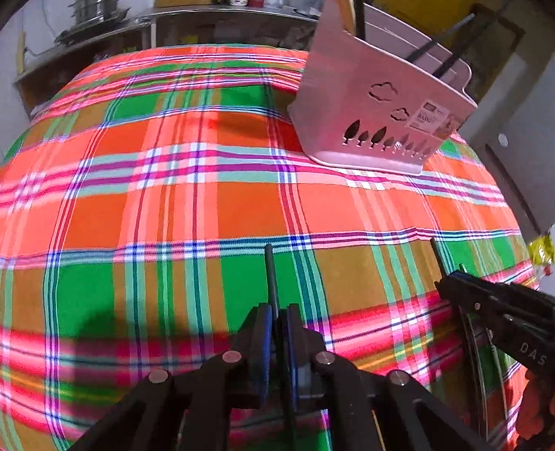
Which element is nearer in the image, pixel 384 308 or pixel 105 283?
pixel 105 283

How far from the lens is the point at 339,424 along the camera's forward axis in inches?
1.78

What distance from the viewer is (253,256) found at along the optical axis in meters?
0.138

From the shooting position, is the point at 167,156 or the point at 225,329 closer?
the point at 225,329

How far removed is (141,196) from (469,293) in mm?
242

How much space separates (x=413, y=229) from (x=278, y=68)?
261 mm

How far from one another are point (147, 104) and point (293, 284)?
222 mm

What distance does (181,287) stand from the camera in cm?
11.9

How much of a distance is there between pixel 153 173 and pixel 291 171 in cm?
10.3

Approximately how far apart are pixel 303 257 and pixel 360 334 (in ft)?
0.194

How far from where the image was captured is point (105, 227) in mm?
124

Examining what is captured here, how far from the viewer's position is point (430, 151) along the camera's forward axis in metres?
0.204

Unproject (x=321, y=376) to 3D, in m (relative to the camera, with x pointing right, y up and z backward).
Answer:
(0.015, -0.052, -0.070)

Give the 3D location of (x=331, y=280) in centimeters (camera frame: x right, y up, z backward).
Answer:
(3.3, -3.3, -14.0)

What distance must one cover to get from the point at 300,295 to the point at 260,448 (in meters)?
0.091

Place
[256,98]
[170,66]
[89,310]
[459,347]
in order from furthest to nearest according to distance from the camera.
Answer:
[170,66]
[256,98]
[459,347]
[89,310]

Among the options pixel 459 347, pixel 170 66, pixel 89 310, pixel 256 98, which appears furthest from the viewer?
pixel 170 66

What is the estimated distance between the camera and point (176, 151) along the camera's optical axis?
0.167 metres

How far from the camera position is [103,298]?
0.104 metres

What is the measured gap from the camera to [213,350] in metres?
0.106

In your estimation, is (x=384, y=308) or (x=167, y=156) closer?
(x=384, y=308)

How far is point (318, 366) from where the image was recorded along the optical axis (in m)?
0.072

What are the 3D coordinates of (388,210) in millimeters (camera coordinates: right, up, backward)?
(91, 14, -183)
